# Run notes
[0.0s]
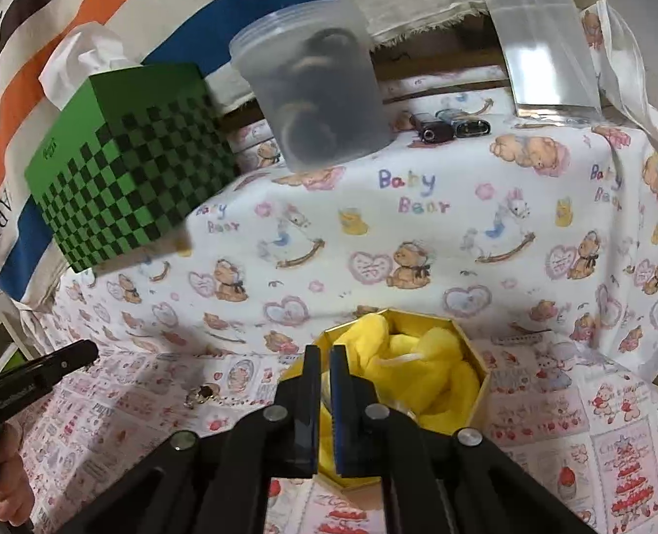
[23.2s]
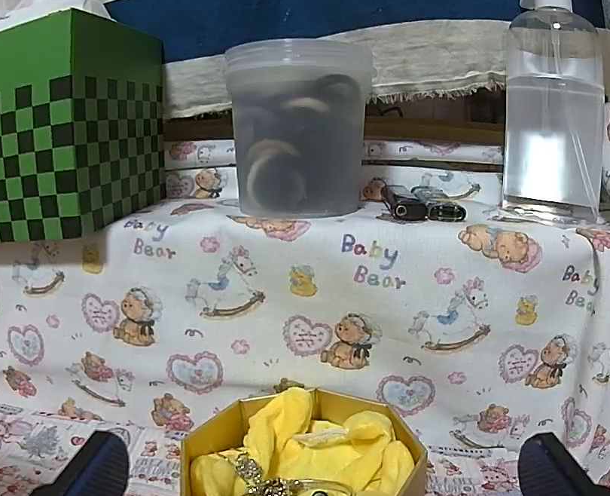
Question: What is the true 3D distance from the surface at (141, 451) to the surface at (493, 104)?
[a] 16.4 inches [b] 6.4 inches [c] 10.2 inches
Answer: a

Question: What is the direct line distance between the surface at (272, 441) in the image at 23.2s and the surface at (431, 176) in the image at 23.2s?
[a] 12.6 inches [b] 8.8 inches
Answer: b

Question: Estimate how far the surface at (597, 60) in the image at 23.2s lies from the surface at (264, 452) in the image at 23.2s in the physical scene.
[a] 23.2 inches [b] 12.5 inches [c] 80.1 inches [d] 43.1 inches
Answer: b

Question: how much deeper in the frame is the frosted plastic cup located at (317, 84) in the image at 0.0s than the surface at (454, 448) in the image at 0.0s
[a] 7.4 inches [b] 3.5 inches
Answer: b

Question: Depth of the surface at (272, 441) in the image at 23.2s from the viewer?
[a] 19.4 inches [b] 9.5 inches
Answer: b

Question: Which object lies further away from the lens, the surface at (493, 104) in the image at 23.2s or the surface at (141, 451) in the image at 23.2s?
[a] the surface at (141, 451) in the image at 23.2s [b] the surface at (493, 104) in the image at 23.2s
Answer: b

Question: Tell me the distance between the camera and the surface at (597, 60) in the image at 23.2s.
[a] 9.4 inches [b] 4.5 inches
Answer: a

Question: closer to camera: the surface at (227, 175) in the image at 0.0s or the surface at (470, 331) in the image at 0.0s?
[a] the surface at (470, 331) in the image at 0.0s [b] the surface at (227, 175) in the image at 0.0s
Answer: a

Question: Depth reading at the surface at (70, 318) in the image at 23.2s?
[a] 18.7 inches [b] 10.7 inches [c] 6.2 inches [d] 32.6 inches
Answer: b

